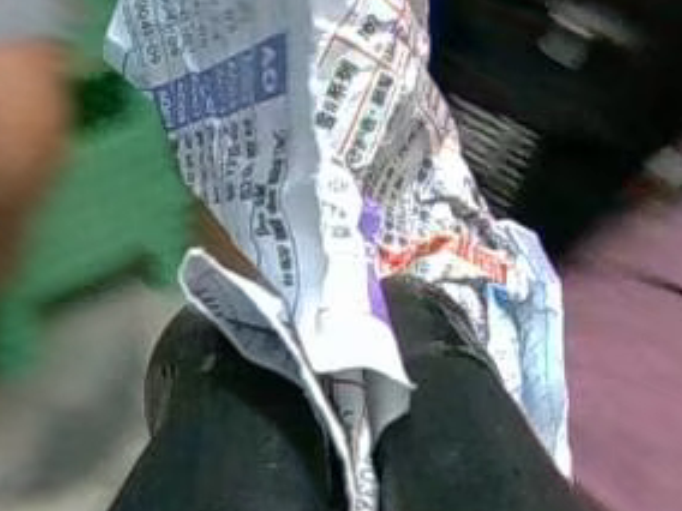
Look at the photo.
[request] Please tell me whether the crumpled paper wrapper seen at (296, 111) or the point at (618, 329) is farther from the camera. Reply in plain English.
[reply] The point at (618, 329), it's more distant.
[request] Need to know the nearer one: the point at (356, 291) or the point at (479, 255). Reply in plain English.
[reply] The point at (356, 291), by the look of it.
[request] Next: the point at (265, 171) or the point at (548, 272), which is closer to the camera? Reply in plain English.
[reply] Looks like the point at (265, 171).
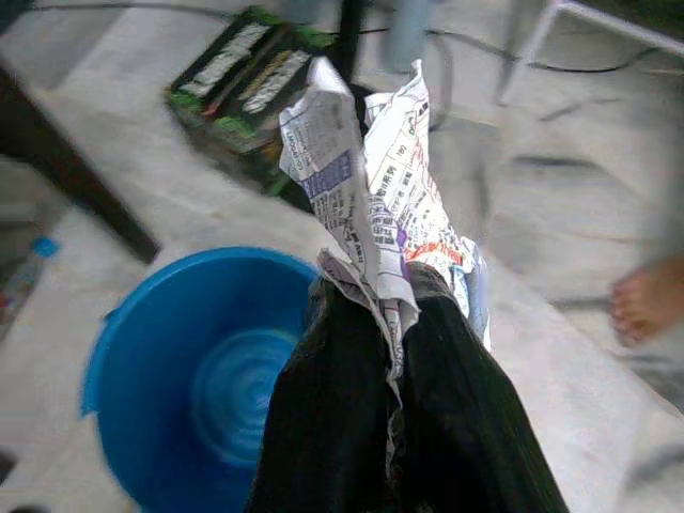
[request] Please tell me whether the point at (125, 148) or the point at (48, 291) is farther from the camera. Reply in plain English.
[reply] The point at (125, 148), it's more distant.
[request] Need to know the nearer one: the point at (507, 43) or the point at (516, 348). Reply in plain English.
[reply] The point at (516, 348), by the look of it.
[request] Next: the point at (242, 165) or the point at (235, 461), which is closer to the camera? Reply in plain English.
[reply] Looks like the point at (235, 461).
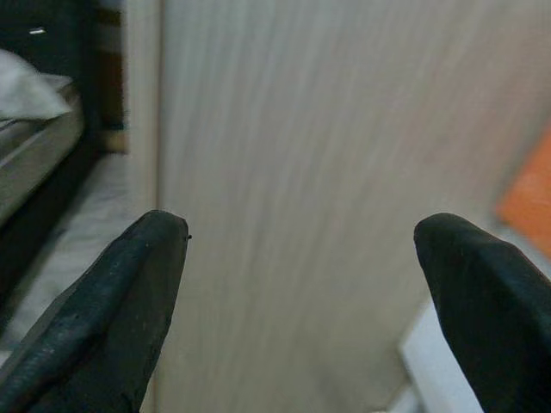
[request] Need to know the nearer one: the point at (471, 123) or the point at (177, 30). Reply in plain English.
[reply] The point at (177, 30), by the look of it.
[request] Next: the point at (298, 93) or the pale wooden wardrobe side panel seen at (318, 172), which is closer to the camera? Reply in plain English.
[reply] Looks like the point at (298, 93).
